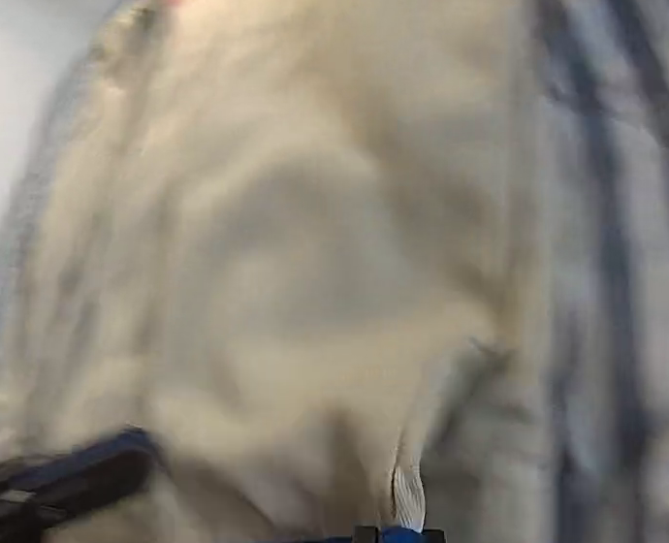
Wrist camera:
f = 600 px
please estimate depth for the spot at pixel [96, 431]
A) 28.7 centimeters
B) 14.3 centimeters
A

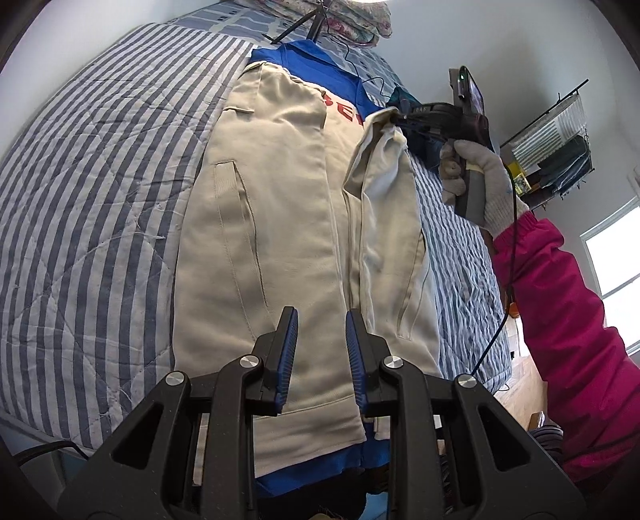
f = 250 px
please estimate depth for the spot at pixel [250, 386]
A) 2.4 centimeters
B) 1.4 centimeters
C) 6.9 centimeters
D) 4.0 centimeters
C

